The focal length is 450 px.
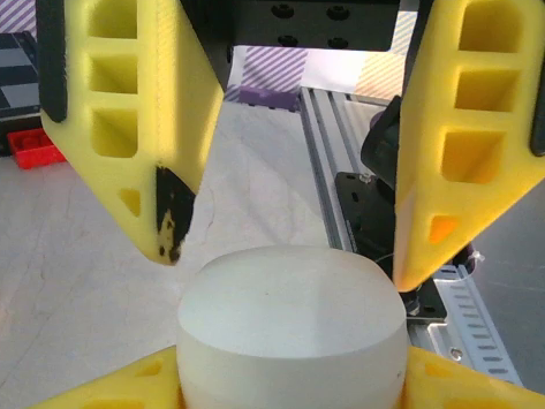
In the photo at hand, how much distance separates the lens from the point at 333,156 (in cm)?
56.3

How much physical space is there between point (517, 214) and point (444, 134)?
0.543 metres

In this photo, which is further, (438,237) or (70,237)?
(70,237)

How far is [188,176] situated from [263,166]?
411 millimetres

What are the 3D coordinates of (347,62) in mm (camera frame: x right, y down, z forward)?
(112, -211, 669)

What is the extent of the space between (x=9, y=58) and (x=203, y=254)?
0.318 m

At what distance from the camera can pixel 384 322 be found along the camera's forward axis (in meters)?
0.067

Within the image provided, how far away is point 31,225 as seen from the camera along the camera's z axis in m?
0.390

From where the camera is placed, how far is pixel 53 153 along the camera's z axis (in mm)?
440

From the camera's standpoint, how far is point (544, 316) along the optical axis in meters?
0.431

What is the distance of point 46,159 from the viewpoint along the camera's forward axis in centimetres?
44.0

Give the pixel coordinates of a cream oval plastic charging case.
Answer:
[290, 365]

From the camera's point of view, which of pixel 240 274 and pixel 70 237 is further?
pixel 70 237

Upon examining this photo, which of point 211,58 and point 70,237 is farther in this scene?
point 70,237

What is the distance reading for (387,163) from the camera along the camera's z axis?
36.7 cm

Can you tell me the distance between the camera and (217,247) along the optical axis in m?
0.413

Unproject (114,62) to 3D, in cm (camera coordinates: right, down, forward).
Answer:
(-3.2, -2.9, 9.3)

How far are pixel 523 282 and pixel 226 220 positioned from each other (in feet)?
1.034
